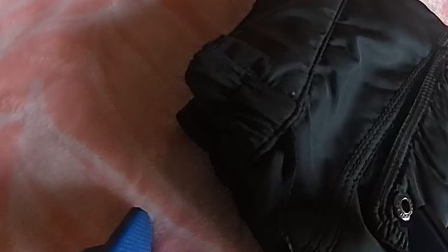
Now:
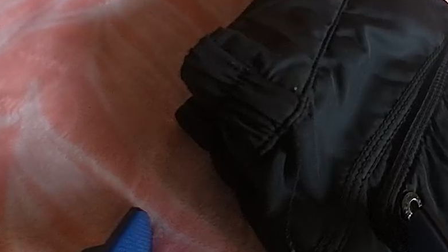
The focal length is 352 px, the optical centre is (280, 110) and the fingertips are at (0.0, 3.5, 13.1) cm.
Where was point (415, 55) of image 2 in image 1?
[403, 65]
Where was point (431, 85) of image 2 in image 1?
[419, 93]
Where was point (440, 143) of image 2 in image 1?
[428, 148]
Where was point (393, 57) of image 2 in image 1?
[383, 66]
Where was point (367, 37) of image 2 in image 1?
[359, 47]
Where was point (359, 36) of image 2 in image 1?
[351, 46]
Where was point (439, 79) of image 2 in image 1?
[426, 87]
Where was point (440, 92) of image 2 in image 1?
[427, 99]
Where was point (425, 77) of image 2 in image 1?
[413, 85]
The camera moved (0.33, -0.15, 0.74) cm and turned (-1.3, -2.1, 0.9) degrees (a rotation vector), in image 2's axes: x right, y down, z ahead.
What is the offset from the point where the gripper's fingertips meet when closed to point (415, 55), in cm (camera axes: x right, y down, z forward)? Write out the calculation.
Same point in image 1: (403, 65)
Lens distortion: small
Without the rotation = (403, 65) rotated by (1.3, 2.1, -0.9) degrees = (417, 54)
Disparity in x = 417 - 415 = 2 px, too small to triangulate
Depth by eye ≈ 15.1 cm
Right of the camera ≈ 6.2 cm
Down from the camera ≈ -2.5 cm
Offset = (right, down, depth) - fingertips = (6.2, -2.5, 15.1) - (0.0, 3.5, 13.1) = (6.2, -6.0, 2.0) cm
Between the fingers? no
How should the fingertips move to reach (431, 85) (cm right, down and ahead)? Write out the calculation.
Same point in image 1: (419, 93)
Lens distortion: too large to triangulate
Depth by eye ≈ 14.7 cm
Right of the camera ≈ 6.8 cm
Down from the camera ≈ -1.1 cm
Offset = (right, down, depth) - fingertips = (6.8, -1.1, 14.7) - (0.0, 3.5, 13.1) = (6.8, -4.6, 1.6) cm
Between the fingers? no
